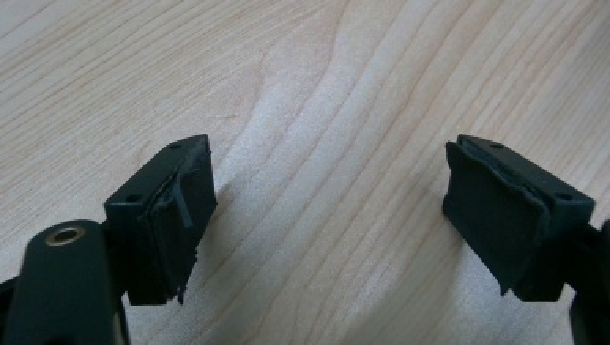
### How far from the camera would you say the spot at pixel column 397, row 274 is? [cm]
9.6

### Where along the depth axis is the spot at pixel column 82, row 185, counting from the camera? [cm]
10.7

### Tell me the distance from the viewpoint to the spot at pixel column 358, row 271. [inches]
3.8

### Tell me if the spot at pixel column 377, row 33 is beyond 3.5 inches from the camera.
yes

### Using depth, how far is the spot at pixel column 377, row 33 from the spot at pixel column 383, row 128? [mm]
43

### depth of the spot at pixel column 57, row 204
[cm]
10.5

